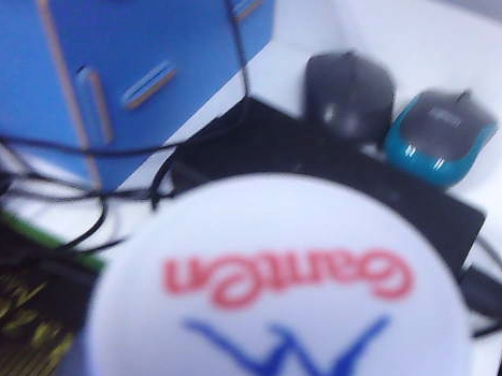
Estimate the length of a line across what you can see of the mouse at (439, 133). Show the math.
Physical span ≈ 5.5 cm
Edges: (403, 109), (475, 158)
Span in pixels = √((475 − 403)² + (158 − 109)²) = 87 px
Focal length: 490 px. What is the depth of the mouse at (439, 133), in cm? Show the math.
Depth = focal length × physical span ÷ span in pixels = 490 × 5.5 ÷ 87 = 31.0 cm
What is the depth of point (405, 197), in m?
0.261
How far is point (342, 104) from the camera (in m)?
0.309
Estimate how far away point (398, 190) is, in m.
0.263
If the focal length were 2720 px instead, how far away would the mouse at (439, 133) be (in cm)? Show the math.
Depth = focal length × physical span ÷ span in pixels = 2720 × 5.5 ÷ 87 = 172.0 cm
